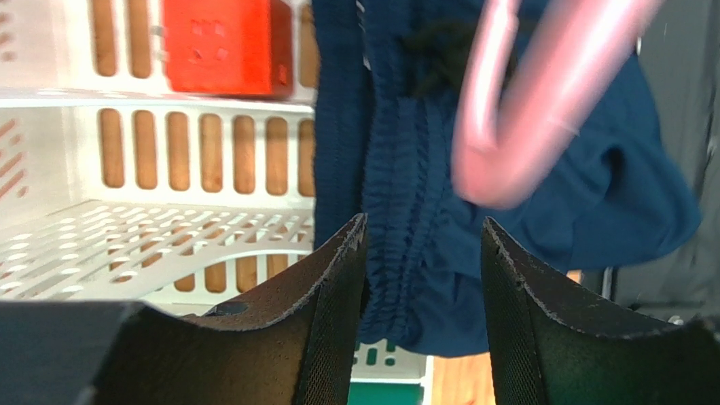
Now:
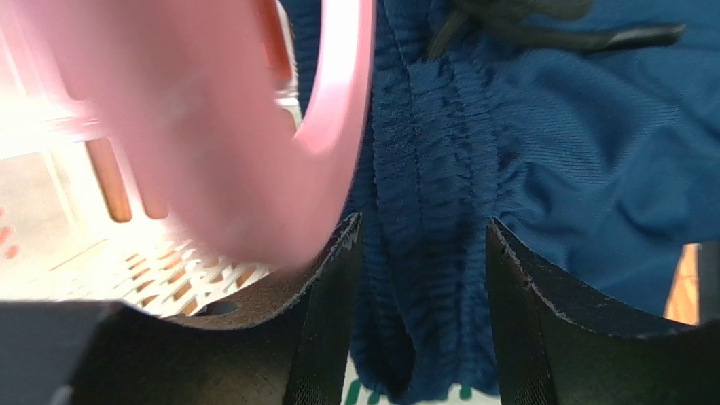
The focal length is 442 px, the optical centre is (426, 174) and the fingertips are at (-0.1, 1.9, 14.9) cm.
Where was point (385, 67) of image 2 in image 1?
[385, 96]
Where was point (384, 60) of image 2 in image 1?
[385, 92]
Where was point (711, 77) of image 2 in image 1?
[589, 144]
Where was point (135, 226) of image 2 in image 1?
[125, 192]
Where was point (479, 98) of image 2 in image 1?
[439, 128]
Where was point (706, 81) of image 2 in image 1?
[585, 146]
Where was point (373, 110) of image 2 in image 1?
[373, 121]
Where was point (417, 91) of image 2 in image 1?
[401, 115]
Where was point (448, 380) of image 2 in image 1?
[383, 330]
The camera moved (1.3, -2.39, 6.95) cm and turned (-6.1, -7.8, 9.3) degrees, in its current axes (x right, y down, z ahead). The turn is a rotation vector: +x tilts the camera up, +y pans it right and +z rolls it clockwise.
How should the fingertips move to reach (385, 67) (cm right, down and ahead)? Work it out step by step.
Match in image 1: (385, 96)
Lens distortion: small
With the camera's turn undone = (385, 96) rotated by (6.1, 7.8, -9.3) degrees = (429, 50)
Parallax in x = 429 - 385 = 44 px
Pixels from centre = 429 - 426 = 3 px
Depth = (focal length · move right - pixels from centre · move ahead) / parallax = (442 · 1.3 - 3 · 6.95) / 44 = (574.6 - 20.85) / 44 = 553.75 / 44 = 12.6 cm
Right of the camera = (x - centre x) · depth / focal length = (385 - 426) · 12.6 / 442 = -1.2 cm
Down from the camera = (y - centre y) · depth / focal length = (67 - 174) · 12.6 / 442 = -3.1 cm
Offset = (right, down, depth) - fingertips = (-1.2, -3.1, 12.6) - (-0.1, 1.9, 14.9) = (-1.1, -5.0, -2.3) cm
Would the fingertips close on that exact spot? no
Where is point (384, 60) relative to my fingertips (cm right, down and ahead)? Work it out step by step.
Match in image 1: (385, 92)
Lens distortion: small
With the camera's turn undone = (385, 92) rotated by (6.1, 7.8, -9.3) degrees = (428, 46)
Parallax in x = 428 - 384 = 44 px
Pixels from centre = 428 - 426 = 2 px
Depth = (focal length · move right - pixels from centre · move ahead) / parallax = (442 · 1.3 - 2 · 6.95) / 44 = (574.6 - 13.9) / 44 = 560.7 / 44 = 12.7 cm
Right of the camera = (x - centre x) · depth / focal length = (384 - 426) · 12.7 / 442 = -1.2 cm
Down from the camera = (y - centre y) · depth / focal length = (60 - 174) · 12.7 / 442 = -3.3 cm
Offset = (right, down, depth) - fingertips = (-1.2, -3.3, 12.7) - (-0.1, 1.9, 14.9) = (-1.1, -5.2, -2.2) cm
Would the fingertips close on that exact spot? no
